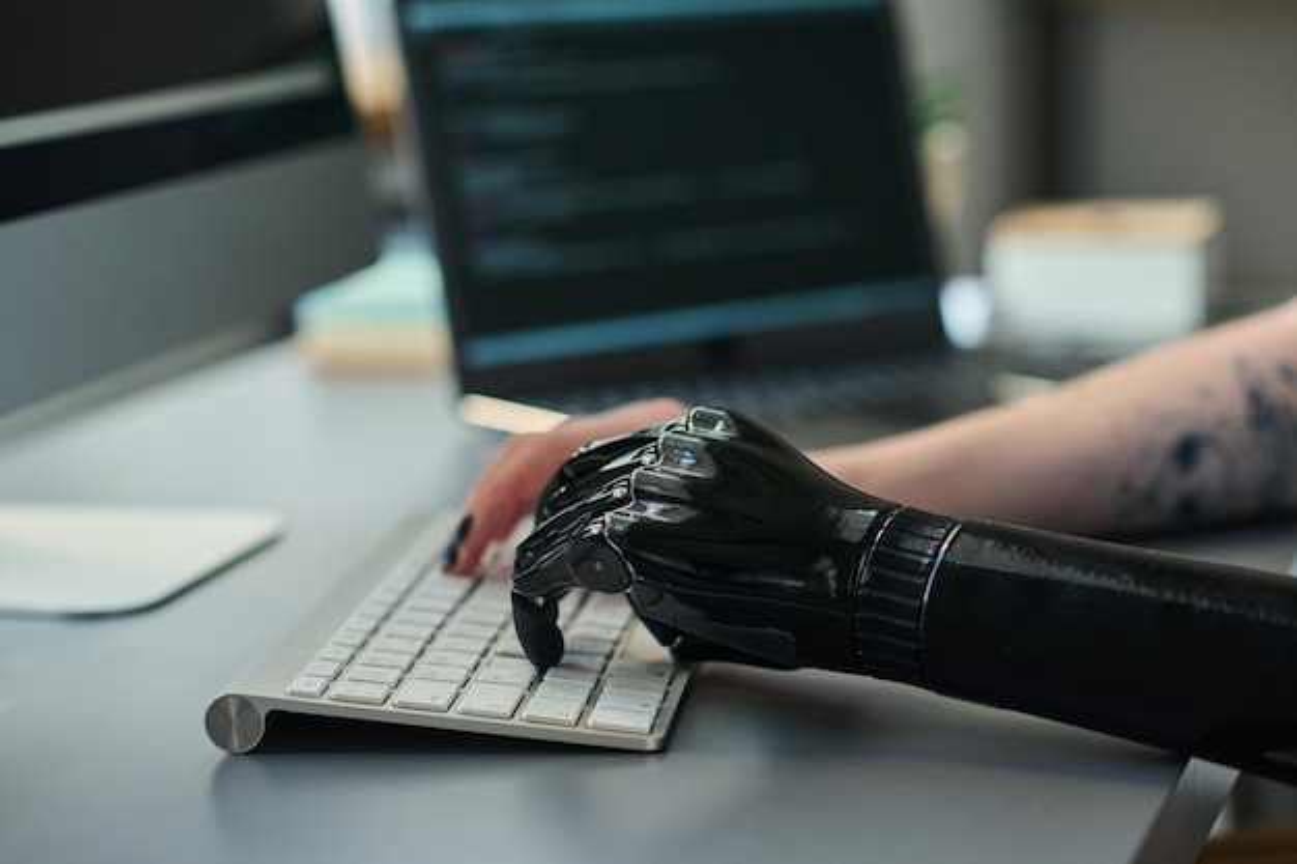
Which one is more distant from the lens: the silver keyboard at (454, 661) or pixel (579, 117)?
pixel (579, 117)
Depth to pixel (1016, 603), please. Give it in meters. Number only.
0.66
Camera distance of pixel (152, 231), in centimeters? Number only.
87
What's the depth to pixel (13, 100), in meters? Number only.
0.80
